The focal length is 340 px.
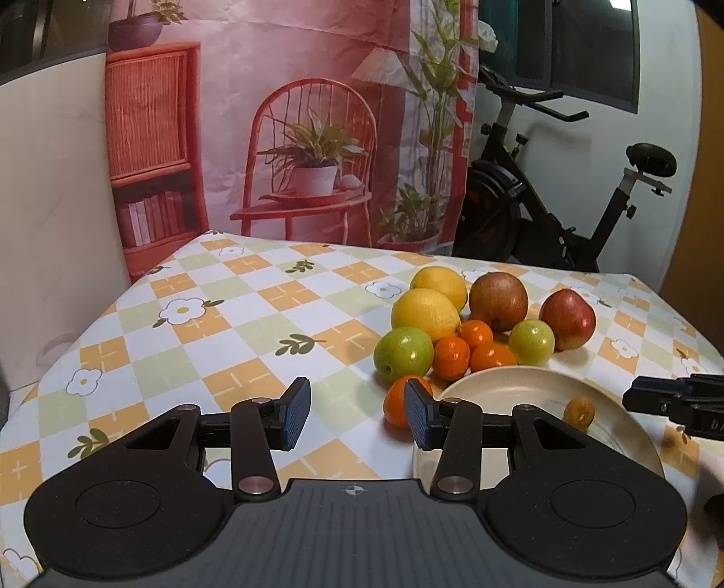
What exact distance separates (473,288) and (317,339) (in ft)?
0.560

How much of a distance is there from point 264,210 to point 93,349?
2.101ft

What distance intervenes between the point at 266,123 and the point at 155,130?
0.274 meters

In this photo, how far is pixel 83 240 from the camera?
2.364 feet

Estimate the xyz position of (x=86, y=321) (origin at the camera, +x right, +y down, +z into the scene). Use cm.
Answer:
(-86.5, 5.2, 83.4)

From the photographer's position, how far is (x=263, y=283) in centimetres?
41.1

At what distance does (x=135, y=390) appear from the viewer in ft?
0.783

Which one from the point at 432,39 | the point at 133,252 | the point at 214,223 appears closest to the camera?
the point at 133,252

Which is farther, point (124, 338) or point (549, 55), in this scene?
point (549, 55)

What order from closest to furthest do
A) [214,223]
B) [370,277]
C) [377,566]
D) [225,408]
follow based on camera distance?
[377,566]
[225,408]
[370,277]
[214,223]

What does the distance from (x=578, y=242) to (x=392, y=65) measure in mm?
918

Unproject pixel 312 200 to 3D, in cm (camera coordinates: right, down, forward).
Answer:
(-11.9, -29.6, 91.3)

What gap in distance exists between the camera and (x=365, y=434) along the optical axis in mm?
228

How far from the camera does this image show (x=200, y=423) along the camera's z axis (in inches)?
3.56

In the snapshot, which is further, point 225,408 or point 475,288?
point 475,288

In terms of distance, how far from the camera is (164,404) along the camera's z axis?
0.758 ft

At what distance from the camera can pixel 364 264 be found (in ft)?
1.571

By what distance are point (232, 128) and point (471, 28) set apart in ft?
3.359

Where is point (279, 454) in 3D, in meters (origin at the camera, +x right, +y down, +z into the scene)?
(-0.051, 0.100, 0.209)

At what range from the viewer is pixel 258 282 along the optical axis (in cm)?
41.3

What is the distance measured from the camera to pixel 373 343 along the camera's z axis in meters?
0.321

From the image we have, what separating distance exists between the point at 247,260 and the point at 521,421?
446mm
